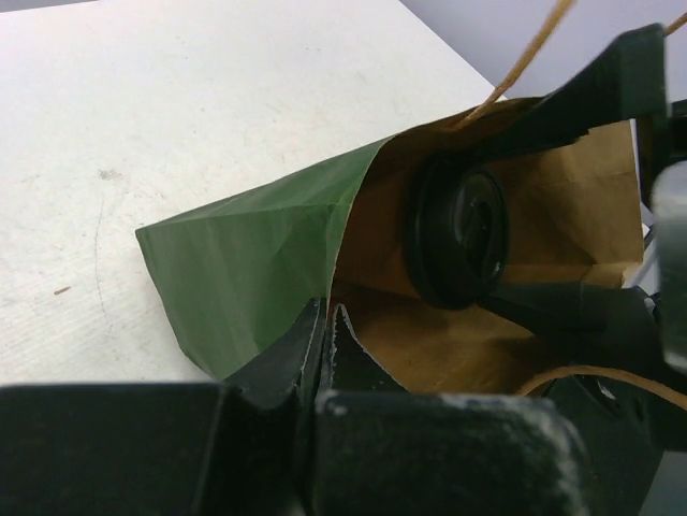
Prompt: Which lies at a shorter distance from the camera: point (335, 377) or point (317, 338)? Answer in a sentence.
Response: Between point (335, 377) and point (317, 338), the one that comes first in depth is point (335, 377).

Prompt: Which is farther away in this picture, point (458, 491) or point (447, 255)? Answer in a sentence.
Response: Of point (458, 491) and point (447, 255), the one with the larger depth is point (447, 255).

Prompt: How far away does point (140, 126) sit from the point where this was shot? Answer in a sentence.
Response: The z-distance from the camera to point (140, 126) is 18.0 inches.

Prompt: Tell me the distance from the viewpoint to point (653, 348). Answer in a sentence.
Response: The distance between the lens and point (653, 348) is 5.5 inches.

Prompt: Could you tell me how far apart point (447, 255) and point (317, 338) really are? Answer in a sentence.
Response: The estimated distance from point (317, 338) to point (447, 255) is 5.0 inches.

Prompt: Give me the range from the camera to point (281, 42). Answer in a sentence.
Response: In this image, the depth of point (281, 42) is roughly 23.8 inches.

